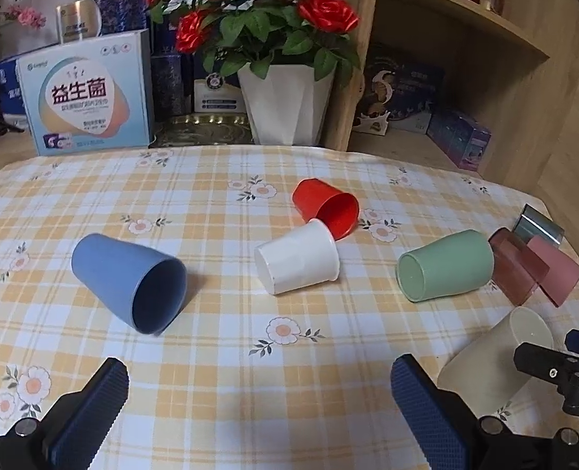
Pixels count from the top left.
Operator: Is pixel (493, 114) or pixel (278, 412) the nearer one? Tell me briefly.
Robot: Going with pixel (278, 412).
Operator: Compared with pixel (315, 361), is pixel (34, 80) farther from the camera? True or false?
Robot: true
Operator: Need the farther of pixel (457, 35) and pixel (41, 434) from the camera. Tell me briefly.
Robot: Pixel (457, 35) lies farther out.
